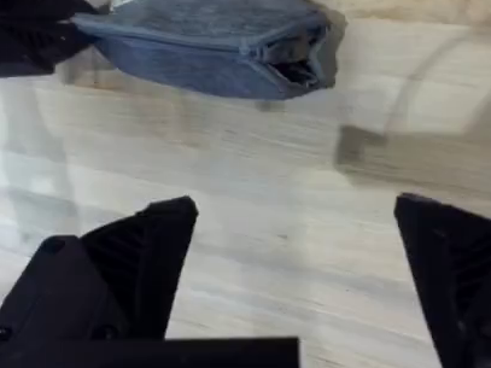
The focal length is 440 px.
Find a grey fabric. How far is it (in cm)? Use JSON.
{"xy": [212, 40], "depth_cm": 33.4}
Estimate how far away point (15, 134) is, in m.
0.533
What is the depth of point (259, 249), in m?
0.453
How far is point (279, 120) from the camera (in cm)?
41.7
